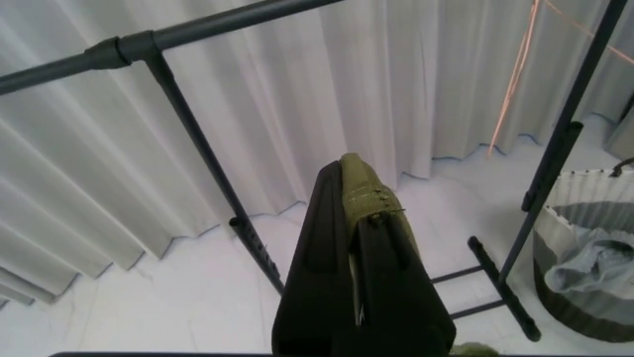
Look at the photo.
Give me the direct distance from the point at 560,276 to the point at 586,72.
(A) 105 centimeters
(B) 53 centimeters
(B)
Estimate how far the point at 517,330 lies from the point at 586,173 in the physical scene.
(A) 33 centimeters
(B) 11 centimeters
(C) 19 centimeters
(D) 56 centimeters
(D)
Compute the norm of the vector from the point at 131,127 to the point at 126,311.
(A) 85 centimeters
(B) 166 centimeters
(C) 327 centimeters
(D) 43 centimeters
(A)
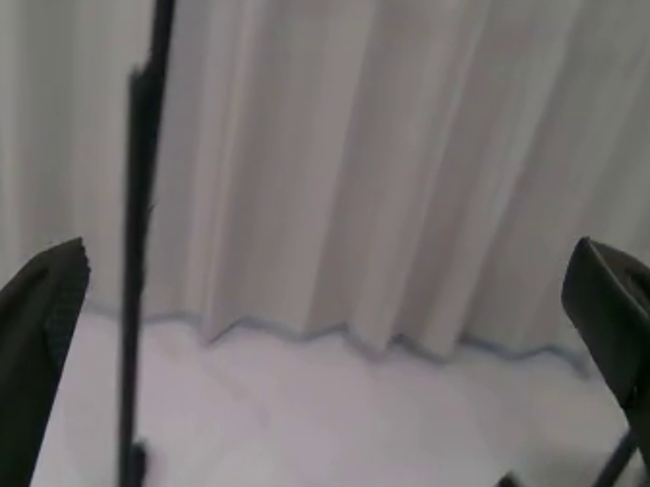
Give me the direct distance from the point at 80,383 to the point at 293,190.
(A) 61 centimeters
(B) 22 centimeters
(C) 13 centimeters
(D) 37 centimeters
(A)
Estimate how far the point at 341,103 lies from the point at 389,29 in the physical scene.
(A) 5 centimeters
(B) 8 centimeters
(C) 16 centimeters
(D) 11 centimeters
(C)
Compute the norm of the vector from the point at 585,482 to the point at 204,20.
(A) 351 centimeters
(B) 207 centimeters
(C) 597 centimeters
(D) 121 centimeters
(D)
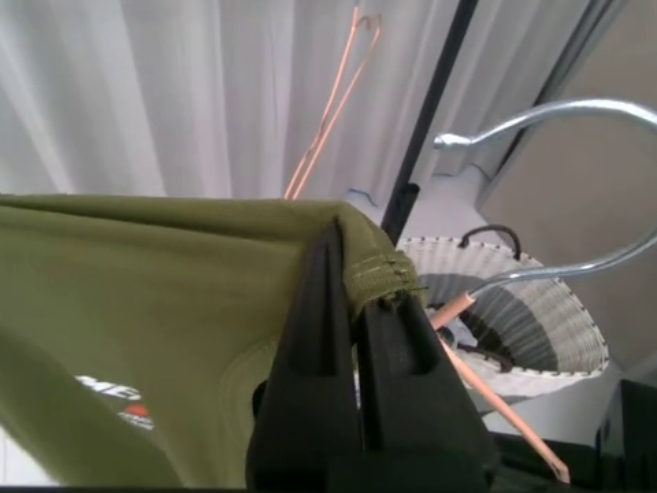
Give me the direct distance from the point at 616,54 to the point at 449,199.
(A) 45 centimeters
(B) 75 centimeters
(B)
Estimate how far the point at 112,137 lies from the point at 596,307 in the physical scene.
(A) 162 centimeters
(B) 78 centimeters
(A)
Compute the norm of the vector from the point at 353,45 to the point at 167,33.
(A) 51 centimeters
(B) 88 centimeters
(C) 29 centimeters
(A)
